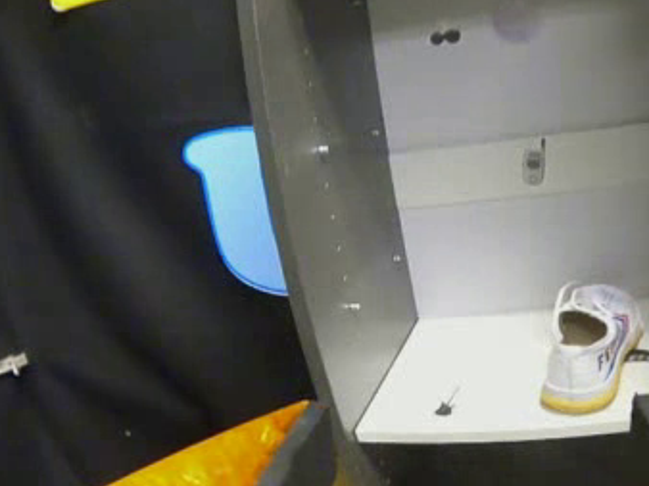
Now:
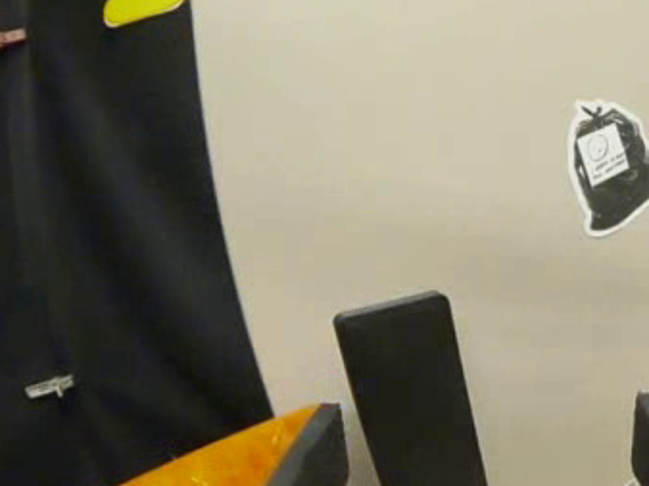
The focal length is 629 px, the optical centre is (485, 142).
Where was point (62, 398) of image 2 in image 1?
[17, 376]
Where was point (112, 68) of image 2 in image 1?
[59, 51]
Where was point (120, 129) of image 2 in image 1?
[67, 112]
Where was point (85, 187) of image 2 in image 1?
[34, 169]
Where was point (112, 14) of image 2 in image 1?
out of view
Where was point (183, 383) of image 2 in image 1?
[135, 358]
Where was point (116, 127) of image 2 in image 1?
[63, 110]
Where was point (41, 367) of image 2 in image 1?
out of view
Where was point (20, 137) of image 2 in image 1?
out of view
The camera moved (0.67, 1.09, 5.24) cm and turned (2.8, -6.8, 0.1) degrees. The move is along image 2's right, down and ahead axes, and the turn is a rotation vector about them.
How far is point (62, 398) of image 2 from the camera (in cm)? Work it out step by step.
Same point in image 1: (17, 376)
Lens distortion: too large to triangulate
Depth by eye ~ 79.2 cm
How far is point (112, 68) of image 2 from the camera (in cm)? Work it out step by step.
Same point in image 1: (59, 51)
Lens distortion: too large to triangulate
Depth by eye ~ 81.8 cm
